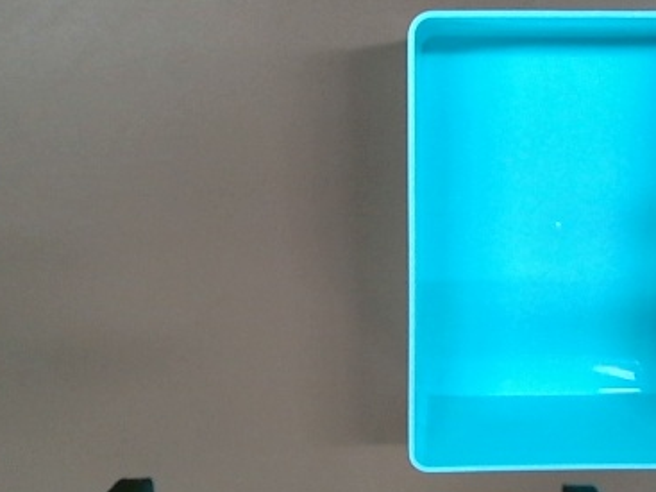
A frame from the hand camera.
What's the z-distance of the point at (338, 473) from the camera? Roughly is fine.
558 mm
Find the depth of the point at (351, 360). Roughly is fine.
533 mm
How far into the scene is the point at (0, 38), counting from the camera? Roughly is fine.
507 mm
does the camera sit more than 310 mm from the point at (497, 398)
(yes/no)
Yes
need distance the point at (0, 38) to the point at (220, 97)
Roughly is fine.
157 mm
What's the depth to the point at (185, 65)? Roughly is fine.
495 mm
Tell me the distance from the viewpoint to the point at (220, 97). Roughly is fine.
497 mm
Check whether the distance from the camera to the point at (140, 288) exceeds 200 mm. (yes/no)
Yes
